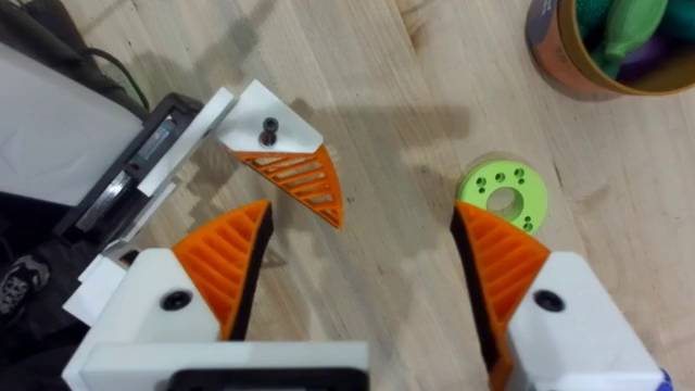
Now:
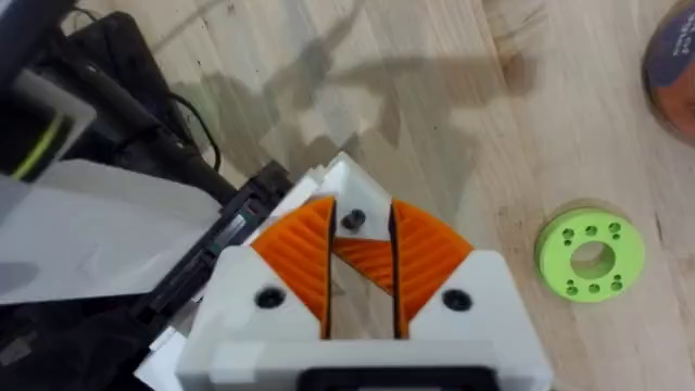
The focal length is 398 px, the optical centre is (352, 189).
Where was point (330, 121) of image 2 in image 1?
hidden
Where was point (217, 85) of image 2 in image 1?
[149, 63]
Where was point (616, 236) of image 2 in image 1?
[521, 180]
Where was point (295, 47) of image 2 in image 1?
[223, 25]
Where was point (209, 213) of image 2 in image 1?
[131, 127]
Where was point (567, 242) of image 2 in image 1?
[481, 190]
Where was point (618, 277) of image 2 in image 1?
[528, 219]
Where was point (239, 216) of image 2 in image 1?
[161, 128]
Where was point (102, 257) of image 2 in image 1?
[23, 146]
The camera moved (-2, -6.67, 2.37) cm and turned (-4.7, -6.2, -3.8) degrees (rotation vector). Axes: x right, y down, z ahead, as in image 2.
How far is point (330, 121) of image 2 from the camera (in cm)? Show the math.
Same point in image 1: hidden, so can't triangulate
Depth by eye ≈ 35.7 cm
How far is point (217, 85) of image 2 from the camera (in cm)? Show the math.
Same point in image 1: (149, 63)
Lens distortion: small
With the camera's turn undone = (149, 63) rotated by (4.7, 6.2, 3.8) degrees = (205, 21)
Shift in y = 21 − 85 = -64 px
Pixels from centre = 21 − 189 = -168 px
Depth = (focal length × move down − pixels from centre × move ahead) / shift = (398 × (-6.67) − (-168) × 2.37) / (-64) = (-2654.66 − (-398.16)) / (-64) = -2256.5 / (-64) = 35.3 cm
